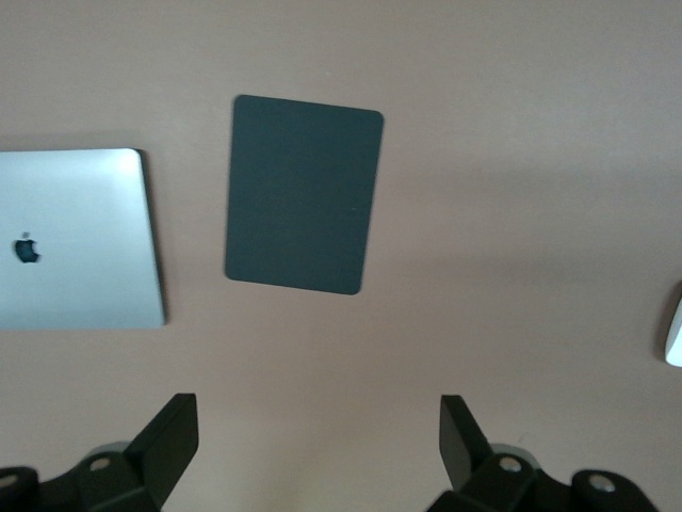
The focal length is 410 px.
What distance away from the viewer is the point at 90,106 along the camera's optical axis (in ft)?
1.47

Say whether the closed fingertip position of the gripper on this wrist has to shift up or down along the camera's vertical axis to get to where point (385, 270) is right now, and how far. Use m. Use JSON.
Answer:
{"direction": "up", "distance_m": 0.051}

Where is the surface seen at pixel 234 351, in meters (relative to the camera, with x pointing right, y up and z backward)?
(-0.137, -0.114, -0.518)

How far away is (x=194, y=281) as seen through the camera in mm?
495

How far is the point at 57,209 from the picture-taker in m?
0.47

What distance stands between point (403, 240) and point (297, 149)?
15.6cm

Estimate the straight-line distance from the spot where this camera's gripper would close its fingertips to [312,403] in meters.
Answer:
0.39

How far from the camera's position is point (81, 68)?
0.44m

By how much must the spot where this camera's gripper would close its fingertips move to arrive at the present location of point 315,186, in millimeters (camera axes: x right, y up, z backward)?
(-21, 145, -297)

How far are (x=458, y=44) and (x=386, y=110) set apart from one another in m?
0.10

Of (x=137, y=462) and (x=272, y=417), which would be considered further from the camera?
(x=272, y=417)

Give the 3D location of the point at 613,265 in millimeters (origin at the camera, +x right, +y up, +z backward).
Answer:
(313, -5, -477)

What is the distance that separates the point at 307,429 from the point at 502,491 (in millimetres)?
489

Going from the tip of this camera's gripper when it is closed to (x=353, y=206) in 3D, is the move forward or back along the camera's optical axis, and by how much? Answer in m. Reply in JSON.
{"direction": "forward", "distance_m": 0.302}

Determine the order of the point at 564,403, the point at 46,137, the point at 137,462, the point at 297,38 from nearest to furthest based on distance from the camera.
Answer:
the point at 137,462
the point at 297,38
the point at 46,137
the point at 564,403

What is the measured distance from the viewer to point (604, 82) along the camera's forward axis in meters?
0.43

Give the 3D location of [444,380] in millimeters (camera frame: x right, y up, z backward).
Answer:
(127, -151, -521)

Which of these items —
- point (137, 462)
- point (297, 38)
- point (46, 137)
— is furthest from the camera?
point (46, 137)

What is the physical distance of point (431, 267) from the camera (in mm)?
483

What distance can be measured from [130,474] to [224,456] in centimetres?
51.8

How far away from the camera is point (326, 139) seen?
1.468 ft

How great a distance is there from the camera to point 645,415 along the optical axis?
0.53 metres

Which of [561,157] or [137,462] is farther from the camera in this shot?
[561,157]

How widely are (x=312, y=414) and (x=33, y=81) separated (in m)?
0.50

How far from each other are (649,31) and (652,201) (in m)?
0.17

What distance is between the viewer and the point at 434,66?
428mm

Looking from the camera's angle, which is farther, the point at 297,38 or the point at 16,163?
the point at 16,163
